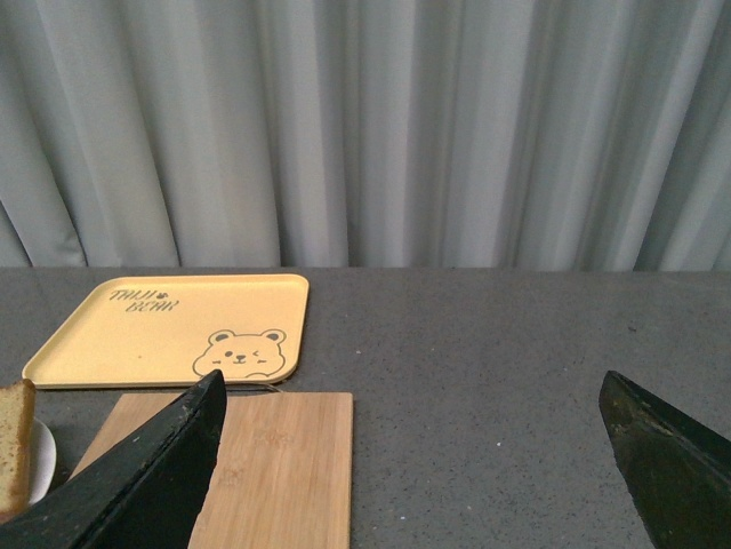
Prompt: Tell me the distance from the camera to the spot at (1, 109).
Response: 60.3 centimeters

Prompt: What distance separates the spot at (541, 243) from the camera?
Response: 74.1 centimeters

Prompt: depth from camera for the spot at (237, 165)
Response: 64.6 centimeters

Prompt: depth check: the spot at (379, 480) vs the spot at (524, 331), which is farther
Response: the spot at (524, 331)

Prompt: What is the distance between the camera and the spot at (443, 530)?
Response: 36.0 centimeters

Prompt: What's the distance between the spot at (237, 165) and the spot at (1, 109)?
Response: 31.3 centimeters

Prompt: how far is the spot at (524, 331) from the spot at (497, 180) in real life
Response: 22.7 centimeters

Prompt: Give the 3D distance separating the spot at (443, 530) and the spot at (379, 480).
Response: 6.6 centimeters

